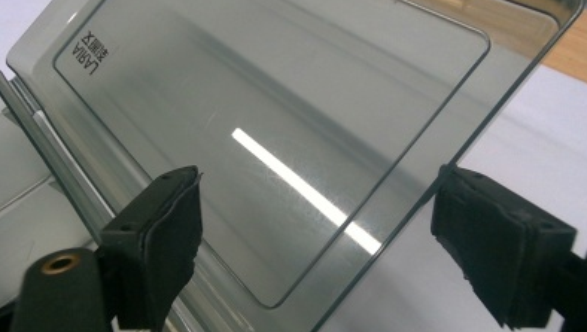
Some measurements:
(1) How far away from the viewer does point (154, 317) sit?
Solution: 2.6 inches
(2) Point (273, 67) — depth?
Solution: 7.6 inches
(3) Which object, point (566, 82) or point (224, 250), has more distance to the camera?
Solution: point (566, 82)
